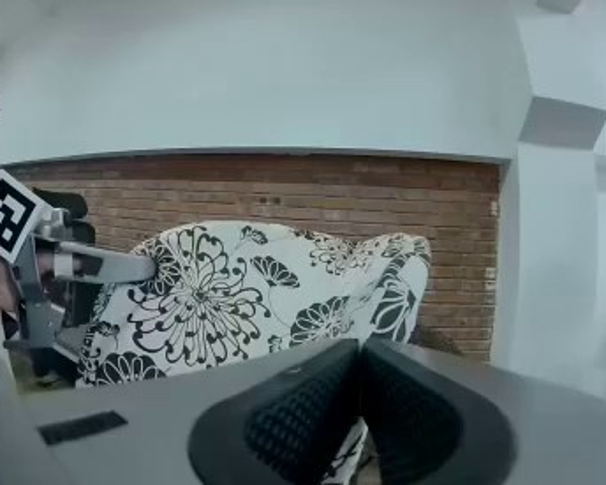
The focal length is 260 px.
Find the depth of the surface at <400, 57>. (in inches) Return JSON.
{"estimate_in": 16.8}
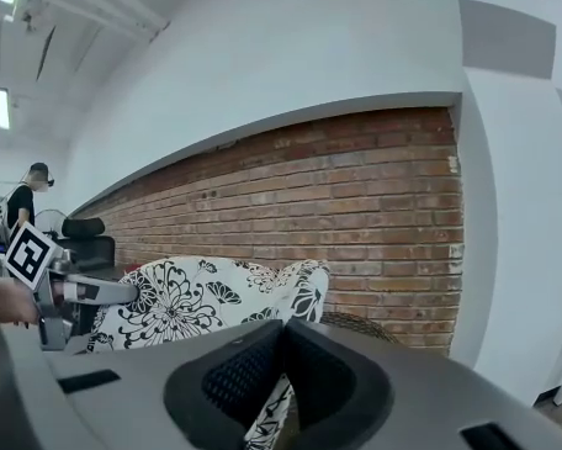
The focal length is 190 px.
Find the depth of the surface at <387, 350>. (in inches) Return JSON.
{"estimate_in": 2.5}
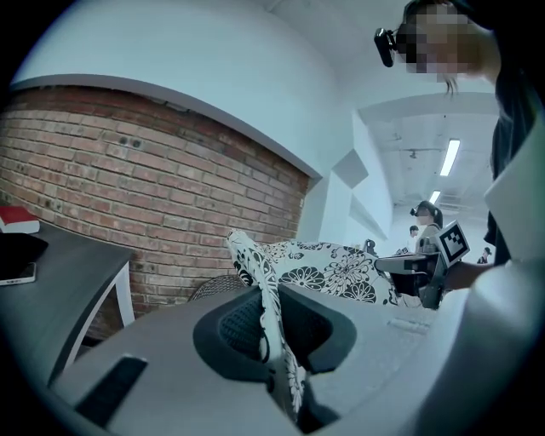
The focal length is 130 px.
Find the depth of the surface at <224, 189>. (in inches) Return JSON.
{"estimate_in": 17.4}
